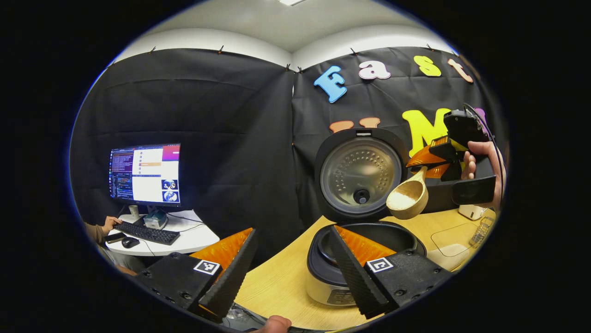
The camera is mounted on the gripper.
how far apart pixel x=327, y=113 and pixel x=286, y=120
[A] 11.9in [B] 6.3in [C] 22.5in [D] 42.6in
=> [A] 11.9in
Can you tell me whether pixel x=330, y=184 or pixel x=286, y=120 is closer to the camera?
[A] pixel x=330, y=184 [B] pixel x=286, y=120
=> [A] pixel x=330, y=184
How far into the scene is pixel x=336, y=89, counting from the camera?
[A] 70.8in [B] 34.1in
=> [B] 34.1in
Could you estimate how far pixel x=299, y=112 is from the camera?
[A] 82.4in [B] 40.6in
=> [B] 40.6in
Depth estimate for pixel x=327, y=113, please.
[A] 36.7in [B] 16.7in [C] 80.5in
=> [A] 36.7in
distance camera pixel x=296, y=114
[A] 20.6in [B] 41.2in
=> [B] 41.2in
